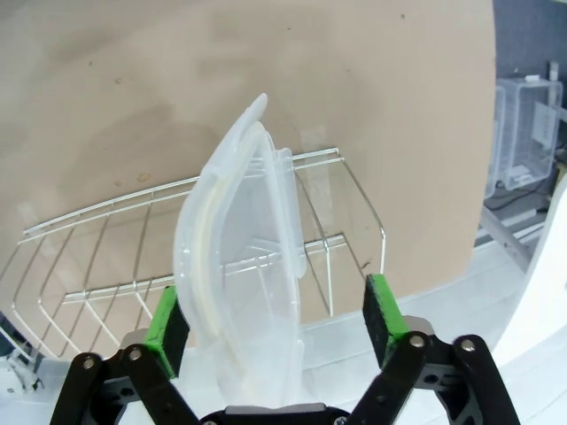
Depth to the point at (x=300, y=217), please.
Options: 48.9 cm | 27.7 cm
27.7 cm
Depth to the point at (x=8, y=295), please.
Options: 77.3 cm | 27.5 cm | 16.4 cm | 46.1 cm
27.5 cm
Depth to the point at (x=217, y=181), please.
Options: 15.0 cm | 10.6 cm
10.6 cm
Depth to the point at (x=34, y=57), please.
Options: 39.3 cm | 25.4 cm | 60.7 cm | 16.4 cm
16.4 cm
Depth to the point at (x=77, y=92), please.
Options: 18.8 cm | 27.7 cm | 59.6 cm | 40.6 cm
18.8 cm
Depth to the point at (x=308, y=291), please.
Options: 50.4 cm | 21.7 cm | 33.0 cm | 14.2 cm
33.0 cm
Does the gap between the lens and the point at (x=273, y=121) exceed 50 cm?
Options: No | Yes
No
